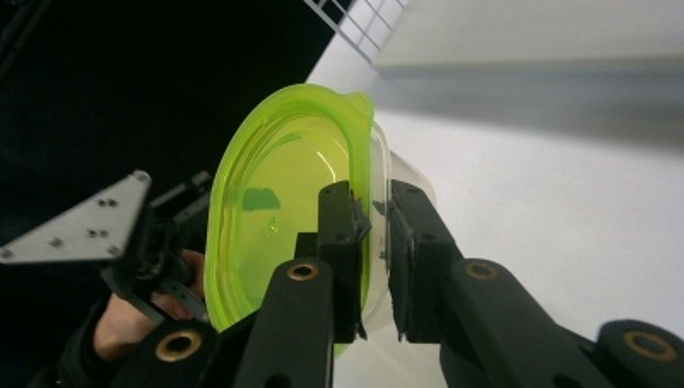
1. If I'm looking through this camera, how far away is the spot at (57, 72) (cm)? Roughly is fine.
90 cm
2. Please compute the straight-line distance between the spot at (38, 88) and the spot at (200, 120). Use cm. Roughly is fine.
39 cm
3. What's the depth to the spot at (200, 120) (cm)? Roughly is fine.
112 cm
